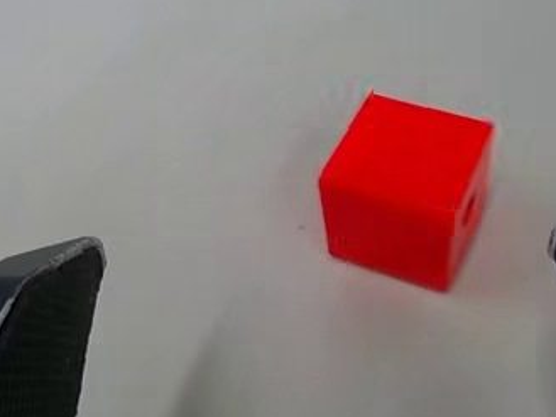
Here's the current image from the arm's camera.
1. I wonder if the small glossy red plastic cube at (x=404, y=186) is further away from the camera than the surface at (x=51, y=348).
yes
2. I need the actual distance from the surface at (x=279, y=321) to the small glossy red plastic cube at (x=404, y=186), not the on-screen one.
41 millimetres
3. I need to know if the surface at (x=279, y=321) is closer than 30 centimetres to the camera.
yes
